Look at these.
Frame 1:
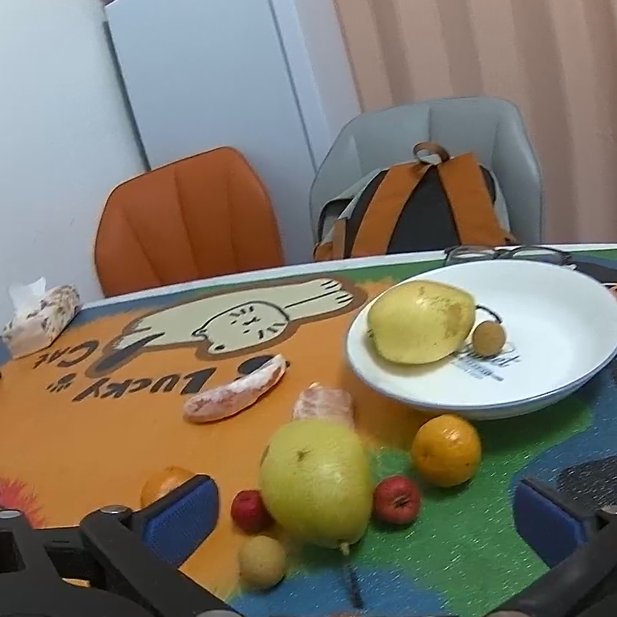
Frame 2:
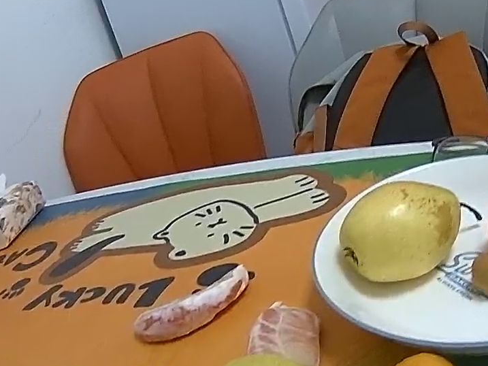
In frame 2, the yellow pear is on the right.
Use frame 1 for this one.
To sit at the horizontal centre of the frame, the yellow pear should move left.
